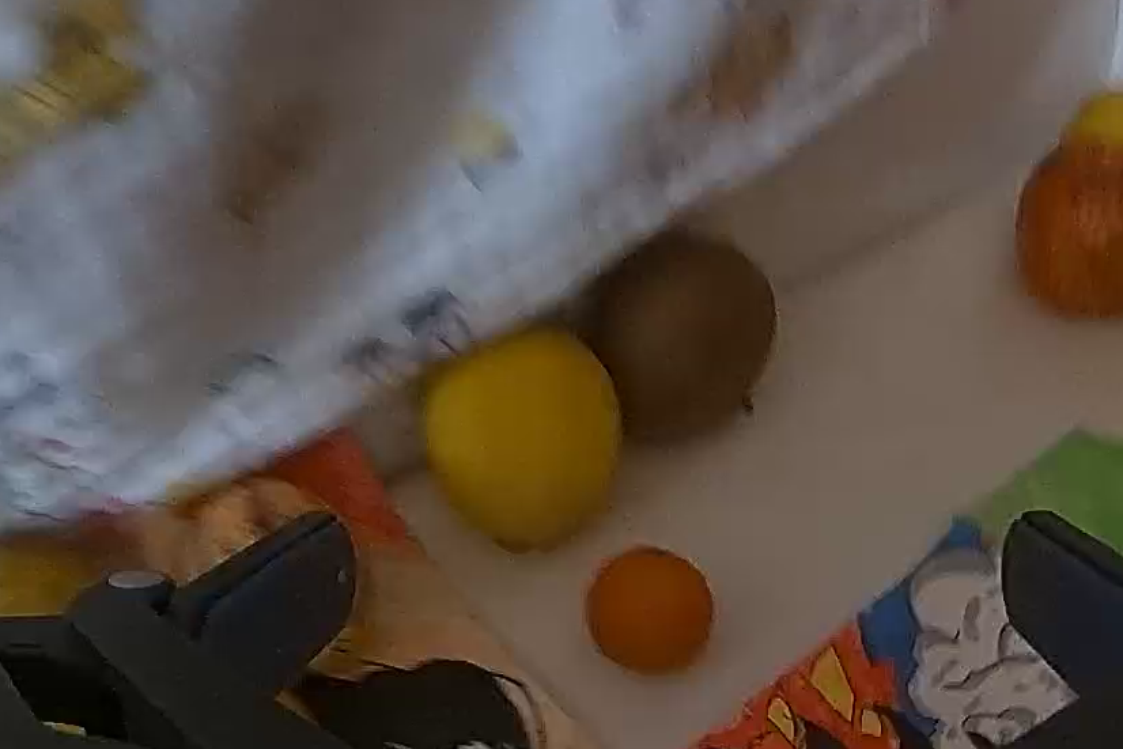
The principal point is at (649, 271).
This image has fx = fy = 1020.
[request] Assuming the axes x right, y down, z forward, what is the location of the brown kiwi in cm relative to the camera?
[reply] 0.3, 1.7, 29.9
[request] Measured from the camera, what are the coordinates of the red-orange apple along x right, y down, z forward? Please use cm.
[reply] 14.7, -1.6, 33.7
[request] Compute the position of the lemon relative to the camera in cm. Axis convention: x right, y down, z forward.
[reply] -4.1, 4.2, 27.0
